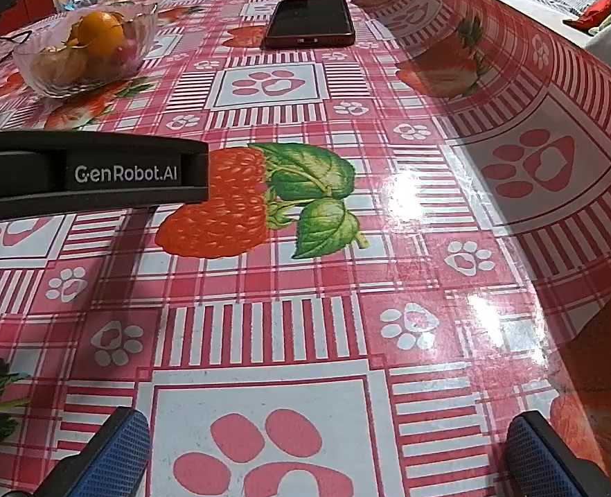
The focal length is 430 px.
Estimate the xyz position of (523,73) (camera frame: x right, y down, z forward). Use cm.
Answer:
(11.9, -10.1, 20.3)

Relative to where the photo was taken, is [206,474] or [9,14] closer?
[206,474]

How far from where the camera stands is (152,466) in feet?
0.342

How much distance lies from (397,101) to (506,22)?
8.7 centimetres

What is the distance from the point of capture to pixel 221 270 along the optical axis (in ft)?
0.513

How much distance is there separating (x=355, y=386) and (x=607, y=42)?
2.436 ft

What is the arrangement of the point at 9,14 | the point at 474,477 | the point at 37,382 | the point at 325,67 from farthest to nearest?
the point at 9,14 → the point at 325,67 → the point at 37,382 → the point at 474,477

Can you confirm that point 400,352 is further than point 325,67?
No

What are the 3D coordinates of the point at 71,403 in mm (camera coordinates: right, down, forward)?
(-77, 48, 117)

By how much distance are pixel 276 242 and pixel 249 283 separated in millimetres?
22

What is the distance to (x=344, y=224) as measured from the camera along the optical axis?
0.560 ft

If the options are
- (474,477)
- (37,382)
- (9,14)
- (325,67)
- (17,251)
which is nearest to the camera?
(474,477)

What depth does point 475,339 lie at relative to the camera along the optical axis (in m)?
0.130

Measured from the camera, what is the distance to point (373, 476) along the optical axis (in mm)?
102

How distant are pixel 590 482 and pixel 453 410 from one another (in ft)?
0.169

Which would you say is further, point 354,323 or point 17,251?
point 17,251

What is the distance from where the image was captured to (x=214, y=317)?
14.1cm

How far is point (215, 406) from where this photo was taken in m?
0.118

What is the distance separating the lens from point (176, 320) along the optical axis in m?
0.140

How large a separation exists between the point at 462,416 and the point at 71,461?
0.105 meters

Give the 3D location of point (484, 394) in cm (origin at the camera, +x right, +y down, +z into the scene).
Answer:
(5.4, 4.3, 11.6)

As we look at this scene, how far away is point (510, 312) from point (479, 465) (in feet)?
0.189

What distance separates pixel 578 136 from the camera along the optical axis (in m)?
0.160
